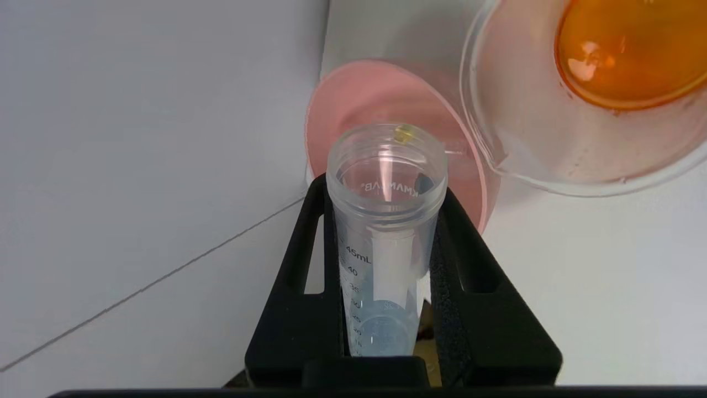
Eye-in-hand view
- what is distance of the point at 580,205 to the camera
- It's roughly 232 mm from the lens.
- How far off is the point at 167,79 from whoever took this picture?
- 235 mm from the camera.
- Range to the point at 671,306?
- Maybe 221 mm.
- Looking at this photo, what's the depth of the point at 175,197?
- Approximately 302 mm.
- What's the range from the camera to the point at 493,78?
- Looks like 152 mm.
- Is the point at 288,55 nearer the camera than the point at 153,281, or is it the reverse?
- Pretty sure it's the point at 288,55.
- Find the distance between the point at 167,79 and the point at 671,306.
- It's about 355 mm.
